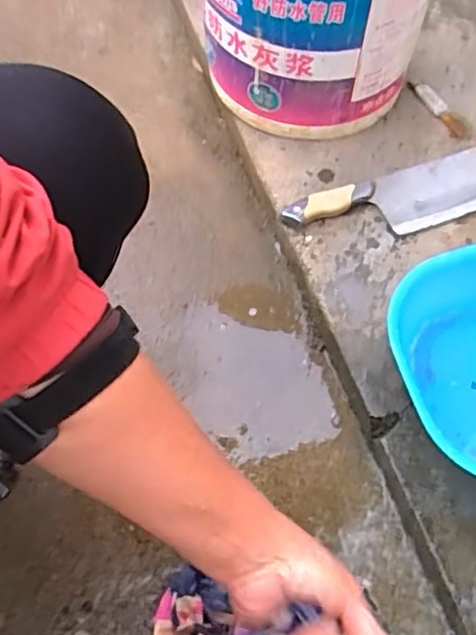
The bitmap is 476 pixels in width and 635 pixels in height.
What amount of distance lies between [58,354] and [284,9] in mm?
480

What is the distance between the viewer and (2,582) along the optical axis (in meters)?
0.630

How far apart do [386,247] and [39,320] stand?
0.501m

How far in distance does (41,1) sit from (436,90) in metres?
0.592

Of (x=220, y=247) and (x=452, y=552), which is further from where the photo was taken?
(x=220, y=247)

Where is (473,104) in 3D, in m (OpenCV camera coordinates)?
(0.320, -0.289, 0.848)

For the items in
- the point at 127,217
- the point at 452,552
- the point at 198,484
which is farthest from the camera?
the point at 452,552

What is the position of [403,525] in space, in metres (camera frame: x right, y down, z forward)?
(0.167, 0.208, 0.644)

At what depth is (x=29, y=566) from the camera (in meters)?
0.634

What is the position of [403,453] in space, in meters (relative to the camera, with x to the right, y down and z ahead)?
(0.166, 0.135, 0.637)

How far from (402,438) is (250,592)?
11.20 inches

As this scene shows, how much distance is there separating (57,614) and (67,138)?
43.6 cm

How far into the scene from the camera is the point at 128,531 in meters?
0.656

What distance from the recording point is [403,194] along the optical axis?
2.506 feet

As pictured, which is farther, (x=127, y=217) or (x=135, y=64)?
(x=135, y=64)

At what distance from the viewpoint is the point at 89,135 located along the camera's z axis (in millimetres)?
430

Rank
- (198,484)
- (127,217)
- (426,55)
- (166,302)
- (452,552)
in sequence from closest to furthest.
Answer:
(198,484)
(127,217)
(452,552)
(166,302)
(426,55)

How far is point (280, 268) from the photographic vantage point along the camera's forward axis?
0.805 meters

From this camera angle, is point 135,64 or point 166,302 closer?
point 166,302

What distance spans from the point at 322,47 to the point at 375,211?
0.639 ft

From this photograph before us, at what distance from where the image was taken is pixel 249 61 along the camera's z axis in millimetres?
734

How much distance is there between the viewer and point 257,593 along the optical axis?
1.354 ft

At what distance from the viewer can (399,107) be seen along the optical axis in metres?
0.843
